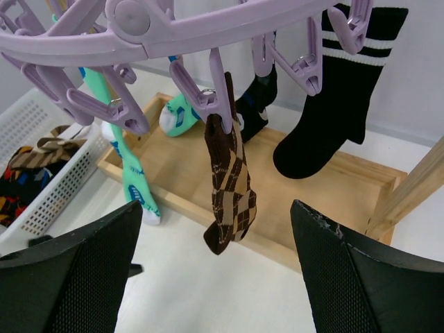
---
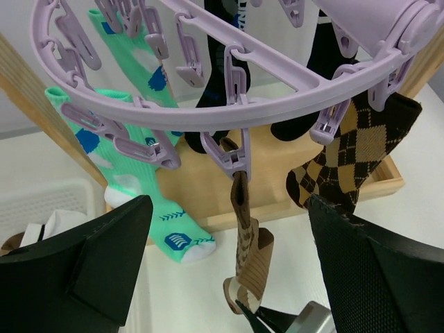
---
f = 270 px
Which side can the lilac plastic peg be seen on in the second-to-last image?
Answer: right
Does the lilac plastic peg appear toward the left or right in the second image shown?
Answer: left
